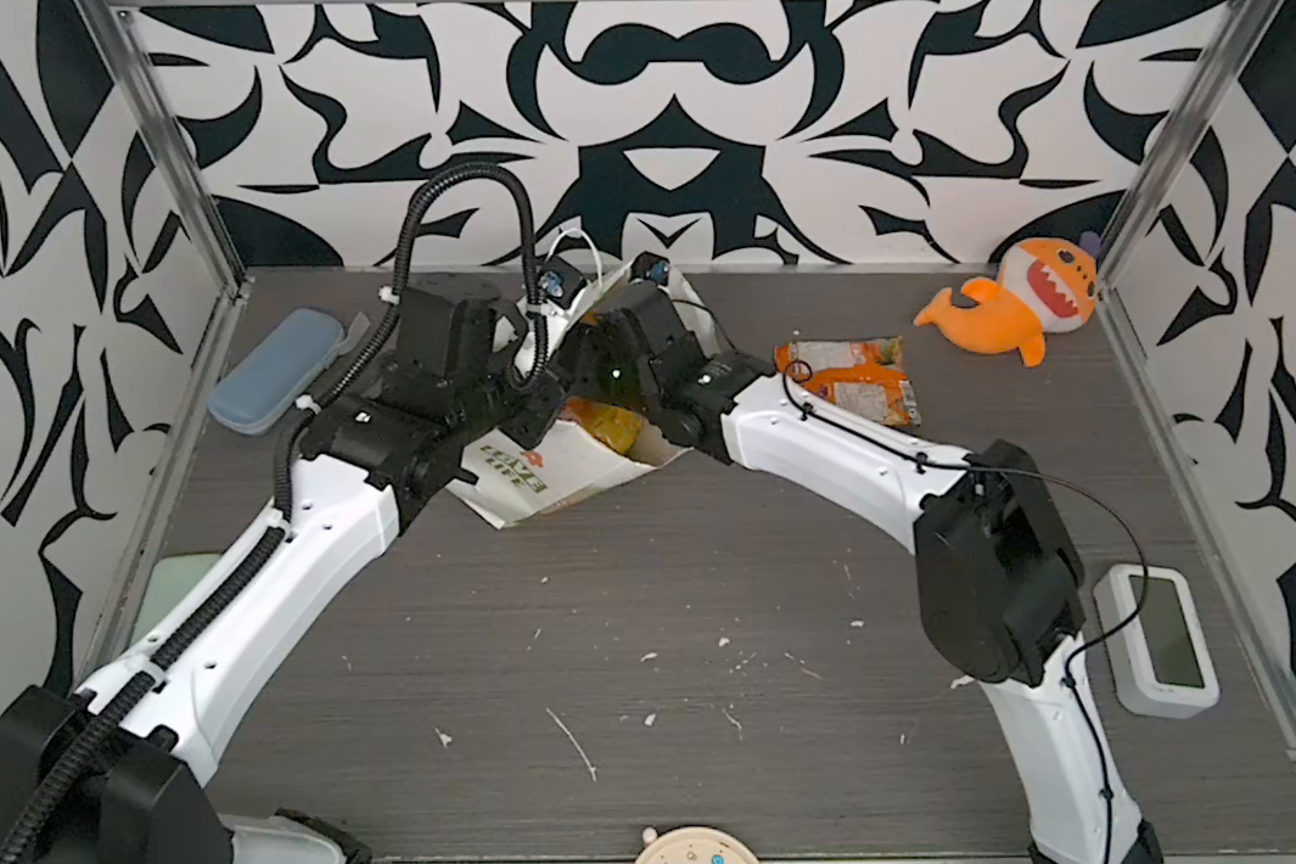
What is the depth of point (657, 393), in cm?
74.1
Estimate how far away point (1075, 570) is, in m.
0.59
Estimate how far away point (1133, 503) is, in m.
0.55
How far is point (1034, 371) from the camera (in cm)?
113.4
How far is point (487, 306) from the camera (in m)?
0.61
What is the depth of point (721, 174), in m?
1.17
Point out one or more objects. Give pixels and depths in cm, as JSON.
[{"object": "orange shark plush toy", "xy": [1049, 284], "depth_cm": 111.2}]
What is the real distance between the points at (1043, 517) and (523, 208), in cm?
39.1
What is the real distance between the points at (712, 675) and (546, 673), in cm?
16.1
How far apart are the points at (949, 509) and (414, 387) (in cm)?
34.6
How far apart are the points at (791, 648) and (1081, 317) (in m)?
0.56
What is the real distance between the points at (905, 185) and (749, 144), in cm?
21.7
